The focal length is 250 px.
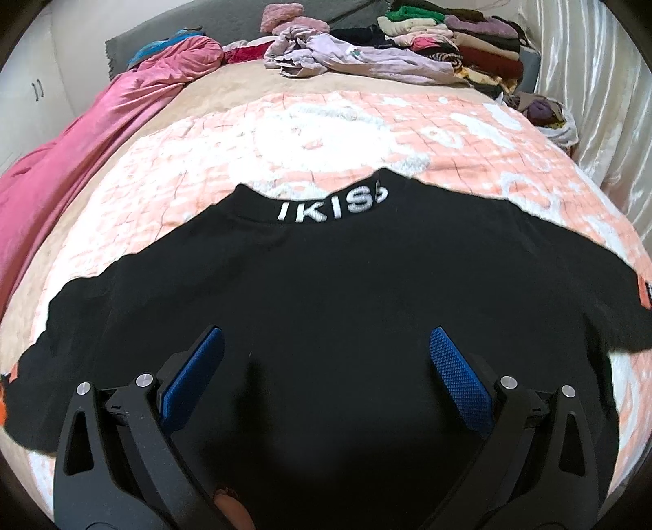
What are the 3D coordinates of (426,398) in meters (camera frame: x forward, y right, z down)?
(0.108, 0.052, 0.071)

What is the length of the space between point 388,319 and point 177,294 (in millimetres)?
138

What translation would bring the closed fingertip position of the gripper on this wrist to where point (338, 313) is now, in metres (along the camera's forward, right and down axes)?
(0.011, 0.007, -0.004)

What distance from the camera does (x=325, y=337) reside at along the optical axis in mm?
132

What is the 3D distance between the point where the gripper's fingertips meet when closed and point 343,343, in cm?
1.4

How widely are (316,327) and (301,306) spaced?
16mm

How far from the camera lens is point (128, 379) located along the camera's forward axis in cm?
11.1

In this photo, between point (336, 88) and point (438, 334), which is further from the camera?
point (336, 88)

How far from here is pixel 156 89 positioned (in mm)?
579

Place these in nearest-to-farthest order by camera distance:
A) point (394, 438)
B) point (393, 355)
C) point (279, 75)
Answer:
point (394, 438), point (393, 355), point (279, 75)

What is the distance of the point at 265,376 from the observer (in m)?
0.121

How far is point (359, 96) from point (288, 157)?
0.283 meters

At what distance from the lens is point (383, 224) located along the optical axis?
182 mm

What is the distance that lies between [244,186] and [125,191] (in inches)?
9.78

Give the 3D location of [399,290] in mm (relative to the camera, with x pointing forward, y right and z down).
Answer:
(150, 46, 19)

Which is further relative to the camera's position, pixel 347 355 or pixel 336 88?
pixel 336 88

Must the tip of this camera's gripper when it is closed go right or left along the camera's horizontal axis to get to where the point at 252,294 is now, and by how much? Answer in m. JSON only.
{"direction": "left", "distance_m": 0.045}

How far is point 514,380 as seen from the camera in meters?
0.061

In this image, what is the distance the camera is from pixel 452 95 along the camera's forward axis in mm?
473

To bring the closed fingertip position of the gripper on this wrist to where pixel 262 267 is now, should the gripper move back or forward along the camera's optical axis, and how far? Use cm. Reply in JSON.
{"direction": "forward", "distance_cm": 3.1}

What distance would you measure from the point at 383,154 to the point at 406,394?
247 millimetres

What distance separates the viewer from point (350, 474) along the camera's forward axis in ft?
0.288

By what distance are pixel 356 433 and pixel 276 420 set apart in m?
0.041

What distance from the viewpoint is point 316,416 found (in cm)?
10.6

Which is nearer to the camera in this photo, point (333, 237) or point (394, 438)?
point (394, 438)

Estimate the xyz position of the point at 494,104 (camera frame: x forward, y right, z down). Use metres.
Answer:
(0.446, 0.435, -0.400)

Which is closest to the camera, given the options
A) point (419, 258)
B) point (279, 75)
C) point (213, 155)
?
point (419, 258)
